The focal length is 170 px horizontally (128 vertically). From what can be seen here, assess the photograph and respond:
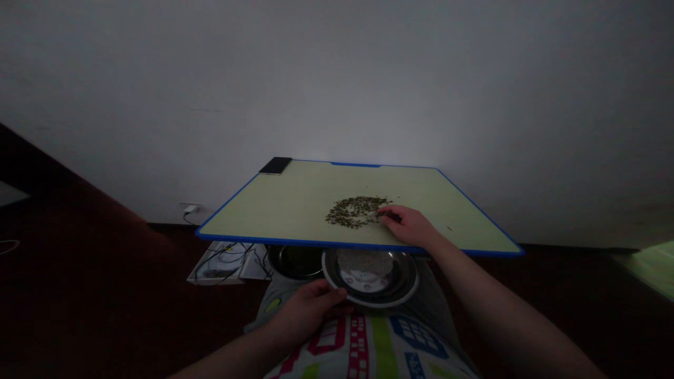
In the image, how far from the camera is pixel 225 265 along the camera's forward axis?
0.848 meters

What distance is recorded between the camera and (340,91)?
1.963 ft

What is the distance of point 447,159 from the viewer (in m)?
0.611

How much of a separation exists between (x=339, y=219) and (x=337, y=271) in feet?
0.427

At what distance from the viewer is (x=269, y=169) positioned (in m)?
0.555

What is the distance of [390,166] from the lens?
0.641m

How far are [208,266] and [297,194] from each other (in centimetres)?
81.6

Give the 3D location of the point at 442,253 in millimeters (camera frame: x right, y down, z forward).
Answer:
(170, 138, 280)

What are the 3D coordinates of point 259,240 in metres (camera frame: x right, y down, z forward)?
(-0.149, 0.122, 0.310)

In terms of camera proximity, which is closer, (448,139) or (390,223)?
(390,223)

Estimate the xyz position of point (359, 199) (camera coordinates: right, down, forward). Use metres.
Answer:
(0.051, 0.029, 0.441)

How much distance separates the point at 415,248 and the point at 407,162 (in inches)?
17.50

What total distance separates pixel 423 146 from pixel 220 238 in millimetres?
692

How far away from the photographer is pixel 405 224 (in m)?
0.312

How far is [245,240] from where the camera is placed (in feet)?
1.019

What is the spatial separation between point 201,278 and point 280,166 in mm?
795

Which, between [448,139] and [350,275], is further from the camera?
[448,139]

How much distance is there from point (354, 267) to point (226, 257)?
0.850 m

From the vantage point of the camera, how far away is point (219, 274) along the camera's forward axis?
0.806m

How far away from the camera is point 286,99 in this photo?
25.24 inches
